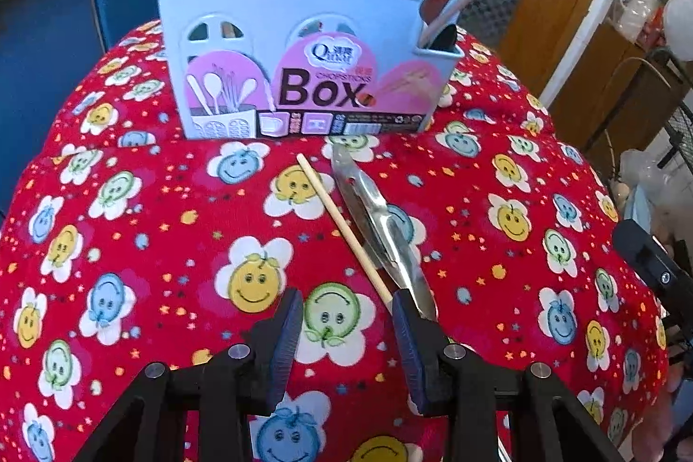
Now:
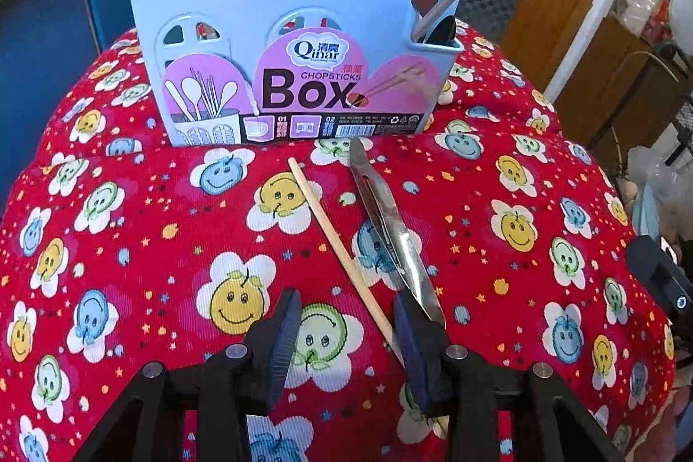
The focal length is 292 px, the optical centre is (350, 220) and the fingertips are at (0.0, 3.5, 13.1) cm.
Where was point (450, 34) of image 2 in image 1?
[452, 41]
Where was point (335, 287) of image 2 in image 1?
[348, 269]
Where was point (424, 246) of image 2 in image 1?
[428, 234]
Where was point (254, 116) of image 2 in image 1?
[270, 112]
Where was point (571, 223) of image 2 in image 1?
[563, 217]
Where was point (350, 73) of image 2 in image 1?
[361, 75]
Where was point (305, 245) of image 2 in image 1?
[320, 230]
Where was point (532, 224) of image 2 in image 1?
[526, 217]
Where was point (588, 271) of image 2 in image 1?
[580, 261]
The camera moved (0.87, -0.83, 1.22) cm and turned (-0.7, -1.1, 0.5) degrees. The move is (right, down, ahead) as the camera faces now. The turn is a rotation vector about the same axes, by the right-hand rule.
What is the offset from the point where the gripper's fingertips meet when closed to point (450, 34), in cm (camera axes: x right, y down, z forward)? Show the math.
Match in image 1: (452, 41)
Lens distortion: too large to triangulate
Estimated depth ≈ 15.0 cm
Right of the camera ≈ 6.4 cm
Down from the camera ≈ -11.8 cm
Offset = (right, down, depth) - fingertips = (6.4, -11.8, 15.0) - (0.0, 3.5, 13.1) = (6.4, -15.3, 1.9) cm
Would the fingertips close on that exact spot? no
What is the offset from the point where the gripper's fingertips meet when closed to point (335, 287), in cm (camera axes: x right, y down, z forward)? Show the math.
Match in image 1: (348, 269)
Lens distortion: small
Corrected for the turn = (348, 269) rotated by (0.7, 1.1, -0.5) degrees = (354, 265)
Shift in y = 265 - 287 = -22 px
Pixels from centre = 265 - 220 = 45 px
Depth = (focal length × move down - pixels from centre × move ahead) / shift = (292 × (-0.83) - 45 × 1.22) / (-22) = (-242.36 - 54.9) / (-22) = -297.26 / (-22) = 13.5 cm
Right of the camera = (x - centre x) × depth / focal length = (335 - 350) × 13.5 / 292 = -0.7 cm
Down from the camera = (y - centre y) × depth / focal length = (287 - 220) × 13.5 / 292 = 3.1 cm
Offset = (right, down, depth) - fingertips = (-0.7, 3.1, 13.5) - (0.0, 3.5, 13.1) = (-0.7, -0.4, 0.4) cm
Would the fingertips close on that exact spot? maybe
